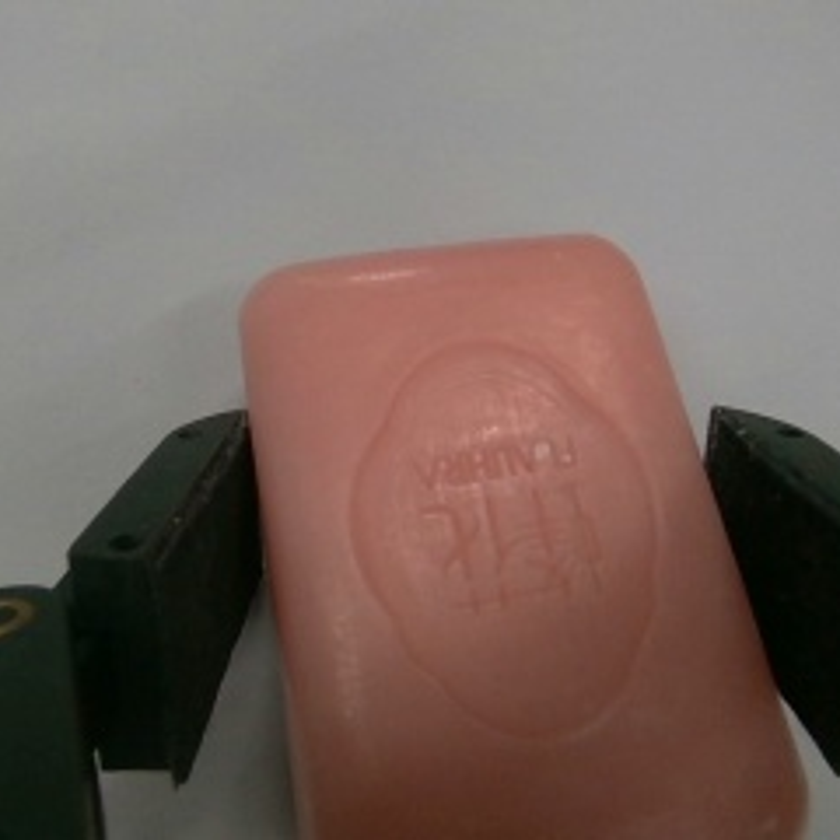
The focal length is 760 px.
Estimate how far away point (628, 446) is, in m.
0.079
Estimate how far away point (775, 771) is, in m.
0.072
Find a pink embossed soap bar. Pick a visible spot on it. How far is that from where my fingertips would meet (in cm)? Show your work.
Where the fingertips would meet: at (467, 470), depth ≈ 11.4 cm
Pink embossed soap bar: at (533, 698), depth ≈ 7.1 cm
Ahead = object depth - fingertip depth = 7.1 - 11.4 = -4.3 cm
Right of the fingertips ≈ 0.3 cm
Down from the fingertips ≈ 1.9 cm
Distance = √(ahead² + right² + down²) = √((-4.3)² + 0.3² + 1.9²) = 4.7 cm
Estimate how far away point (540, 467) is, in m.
0.077
